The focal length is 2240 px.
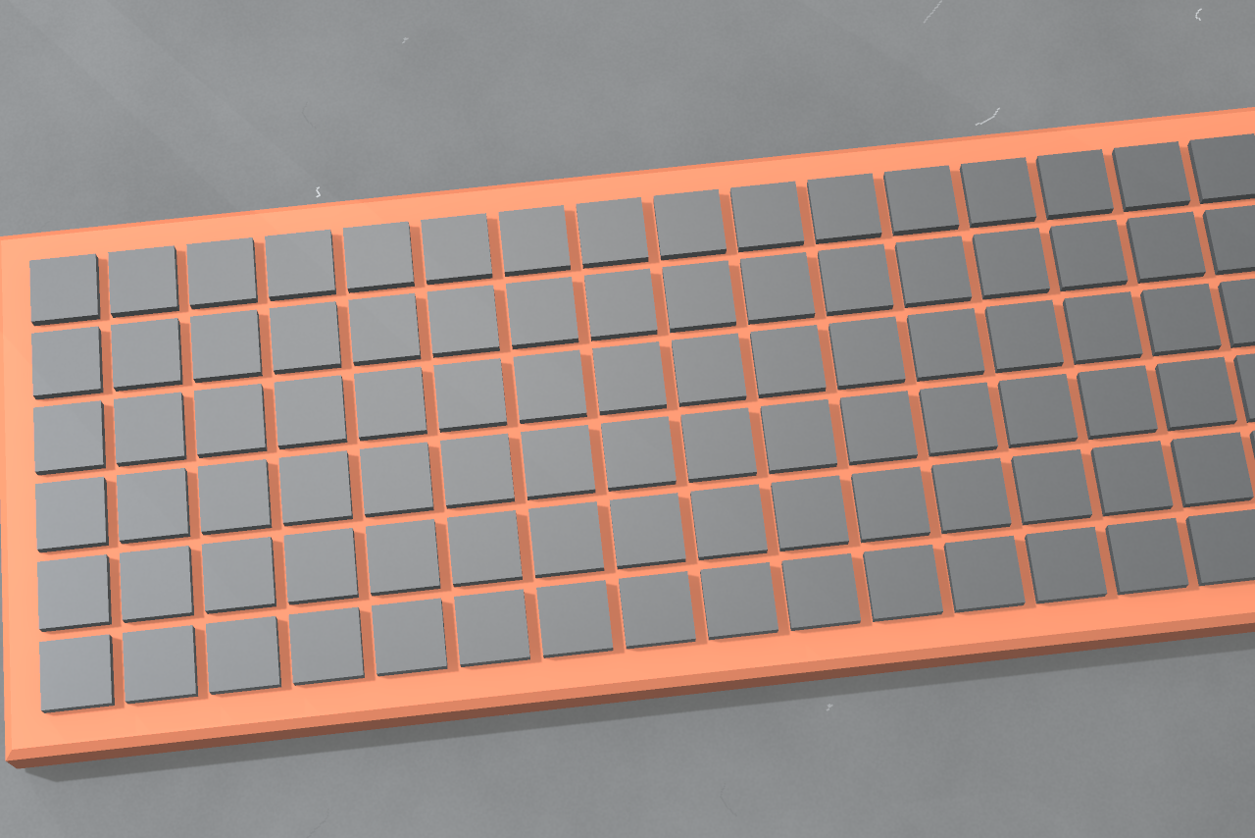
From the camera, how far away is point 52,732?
50.8 cm

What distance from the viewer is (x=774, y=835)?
51.3cm

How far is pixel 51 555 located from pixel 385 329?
9.4 centimetres

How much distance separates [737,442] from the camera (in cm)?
52.6

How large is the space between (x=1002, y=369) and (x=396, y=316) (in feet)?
0.476

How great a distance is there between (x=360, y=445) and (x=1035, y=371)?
16.2 centimetres

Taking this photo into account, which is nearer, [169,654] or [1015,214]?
[169,654]

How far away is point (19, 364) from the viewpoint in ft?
1.762

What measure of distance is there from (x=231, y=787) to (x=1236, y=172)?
0.928 ft

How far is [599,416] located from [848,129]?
10.5 centimetres

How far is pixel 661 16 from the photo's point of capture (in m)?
0.583

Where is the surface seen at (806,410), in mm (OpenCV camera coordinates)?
(42, -2, 529)

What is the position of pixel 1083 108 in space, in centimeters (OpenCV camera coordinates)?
(11.7, -7.9, 57.4)

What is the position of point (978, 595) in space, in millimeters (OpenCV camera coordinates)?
(80, 40, 514)

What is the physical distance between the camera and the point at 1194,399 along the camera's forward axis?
52.9 cm

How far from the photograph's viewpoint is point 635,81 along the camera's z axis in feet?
1.892

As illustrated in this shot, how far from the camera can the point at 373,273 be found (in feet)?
1.775

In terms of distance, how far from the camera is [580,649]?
1.674 feet

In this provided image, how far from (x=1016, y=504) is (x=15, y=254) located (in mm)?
249
